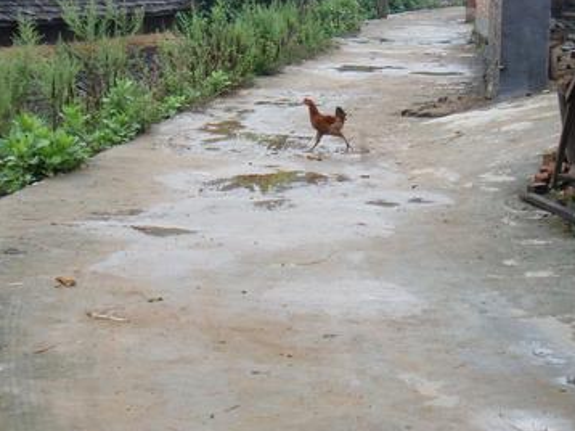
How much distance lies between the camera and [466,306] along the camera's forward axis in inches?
276

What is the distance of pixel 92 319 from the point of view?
22.3 feet

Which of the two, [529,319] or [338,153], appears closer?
[529,319]

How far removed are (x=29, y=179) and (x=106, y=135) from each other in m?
2.44

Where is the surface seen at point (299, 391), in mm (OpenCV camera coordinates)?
(57, 779, 5592)

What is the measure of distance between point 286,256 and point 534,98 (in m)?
7.55

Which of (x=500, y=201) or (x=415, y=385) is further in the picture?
(x=500, y=201)

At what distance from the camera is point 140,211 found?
395 inches

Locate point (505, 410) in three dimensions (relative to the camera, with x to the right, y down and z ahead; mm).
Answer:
(928, 833, 5295)

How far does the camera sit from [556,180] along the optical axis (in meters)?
9.40

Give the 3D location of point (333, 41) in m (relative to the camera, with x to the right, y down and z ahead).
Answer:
(1.10, -4.22, 29.98)

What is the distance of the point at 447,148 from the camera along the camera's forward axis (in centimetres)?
1275

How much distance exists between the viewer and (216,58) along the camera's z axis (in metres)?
20.7

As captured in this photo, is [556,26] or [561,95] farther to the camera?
[556,26]

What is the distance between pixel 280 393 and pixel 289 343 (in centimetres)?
78

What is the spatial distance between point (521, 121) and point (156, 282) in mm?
6553

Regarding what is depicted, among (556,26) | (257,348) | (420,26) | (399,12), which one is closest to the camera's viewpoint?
(257,348)

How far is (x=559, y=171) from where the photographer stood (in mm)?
9363

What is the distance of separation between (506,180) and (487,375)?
484 centimetres

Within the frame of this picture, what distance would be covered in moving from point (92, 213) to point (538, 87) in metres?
8.27

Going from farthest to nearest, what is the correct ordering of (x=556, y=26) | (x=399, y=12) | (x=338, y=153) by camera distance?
(x=399, y=12) → (x=556, y=26) → (x=338, y=153)

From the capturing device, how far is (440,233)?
29.2 feet

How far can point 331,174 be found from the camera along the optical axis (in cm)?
1210
